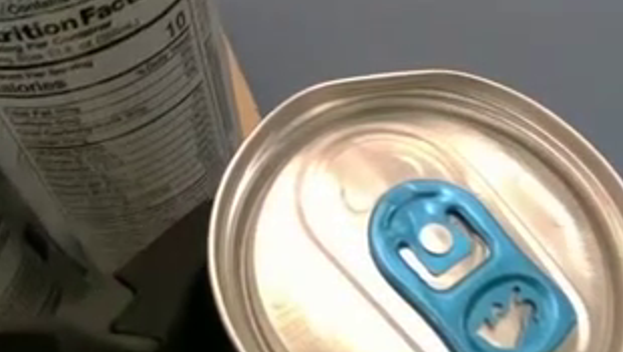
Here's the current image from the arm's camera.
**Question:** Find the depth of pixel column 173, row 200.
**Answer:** 14.2 centimeters

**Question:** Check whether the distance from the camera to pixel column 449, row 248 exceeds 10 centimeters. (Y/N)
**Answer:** N

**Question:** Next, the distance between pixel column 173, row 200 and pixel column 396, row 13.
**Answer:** 22.4 centimeters

